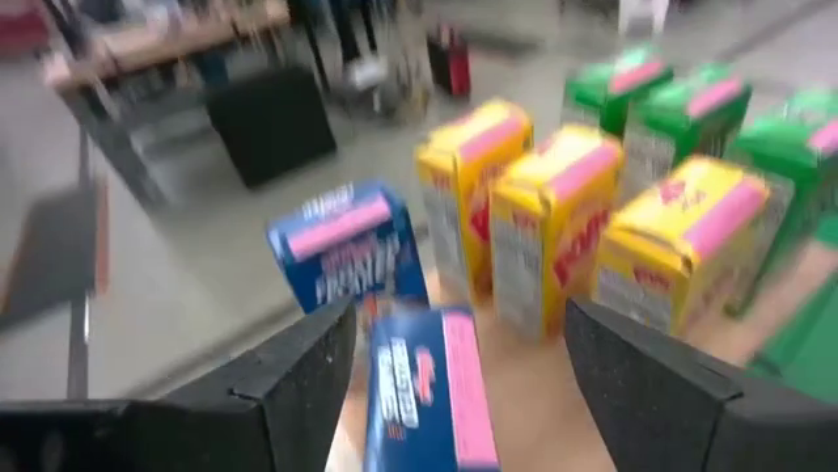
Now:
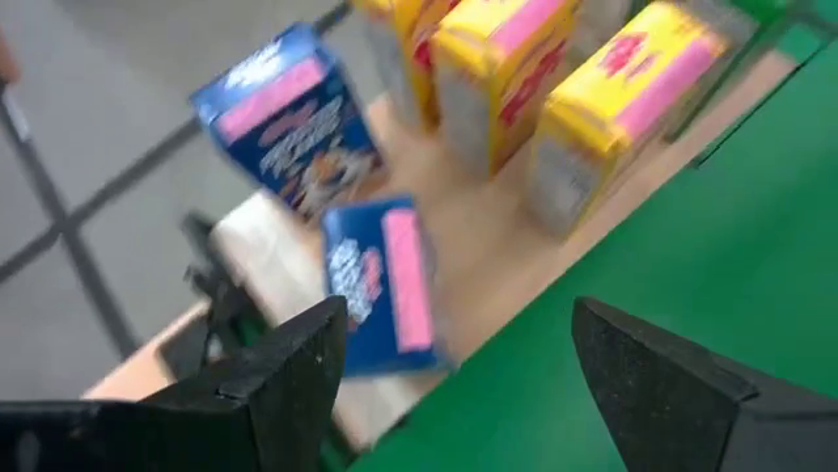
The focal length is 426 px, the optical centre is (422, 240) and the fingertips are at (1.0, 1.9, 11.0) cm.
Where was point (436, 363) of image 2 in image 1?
out of view
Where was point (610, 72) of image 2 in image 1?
[666, 201]
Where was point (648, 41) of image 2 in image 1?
[696, 181]
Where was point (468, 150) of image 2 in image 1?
[520, 311]
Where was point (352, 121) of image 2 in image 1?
[409, 265]
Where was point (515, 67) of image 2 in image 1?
[568, 214]
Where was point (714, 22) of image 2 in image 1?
[751, 173]
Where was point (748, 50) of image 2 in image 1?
[788, 225]
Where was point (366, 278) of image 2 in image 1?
[418, 381]
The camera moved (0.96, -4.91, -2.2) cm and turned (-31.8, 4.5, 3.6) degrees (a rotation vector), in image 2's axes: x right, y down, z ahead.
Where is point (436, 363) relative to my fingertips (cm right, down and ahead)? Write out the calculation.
Same point in image 1: out of view, so can't triangulate
Depth ≈ 16.1 cm
Right of the camera = (x - centre x) · depth / focal length = (436 - 422) · 16.1 / 426 = 0.5 cm
Down from the camera = (y - centre y) · depth / focal length = (363 - 240) · 16.1 / 426 = 4.6 cm
From the fingertips = (right, down, depth) - fingertips = (0.5, 4.6, 16.1) - (1.0, 1.9, 11.0) = (-0.5, 2.7, 5.1) cm
Would closing now pinch that exact spot? no
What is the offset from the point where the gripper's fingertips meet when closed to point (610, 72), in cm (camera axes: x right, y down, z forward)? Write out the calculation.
Same point in image 1: (666, 201)
Lens distortion: small
Without the rotation = (666, 201) rotated by (31.8, -4.5, -3.6) degrees = (665, -92)
Disparity in y = -92 - 72 = -164 px
Pixels from centre = -92 - 240 = -332 px
Depth = (focal length · move down - pixels from centre · move ahead) / disparity = (426 · (-4.91) - (-332) · (-2.2)) / (-164) = (-2091.66 - 730.4) / (-164) = -2822.06 / (-164) = 17.2 cm
Right of the camera = (x - centre x) · depth / focal length = (610 - 422) · 17.2 / 426 = 7.6 cm
Down from the camera = (y - centre y) · depth / focal length = (72 - 240) · 17.2 / 426 = -6.8 cm
From the fingertips = (right, down, depth) - fingertips = (7.6, -6.8, 17.2) - (1.0, 1.9, 11.0) = (6.6, -8.7, 6.2) cm
Would closing now pinch that exact spot? no
